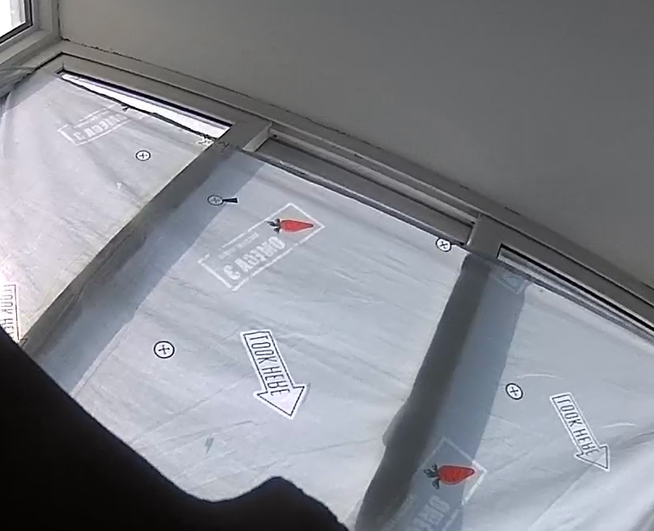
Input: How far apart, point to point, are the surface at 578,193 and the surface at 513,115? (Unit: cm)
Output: 19.8
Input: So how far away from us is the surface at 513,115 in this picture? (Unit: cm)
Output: 103.1
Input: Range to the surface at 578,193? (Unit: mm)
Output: 1076
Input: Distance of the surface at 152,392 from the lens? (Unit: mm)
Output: 746
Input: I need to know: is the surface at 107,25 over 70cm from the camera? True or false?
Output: true
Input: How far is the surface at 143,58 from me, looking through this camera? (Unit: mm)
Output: 1241
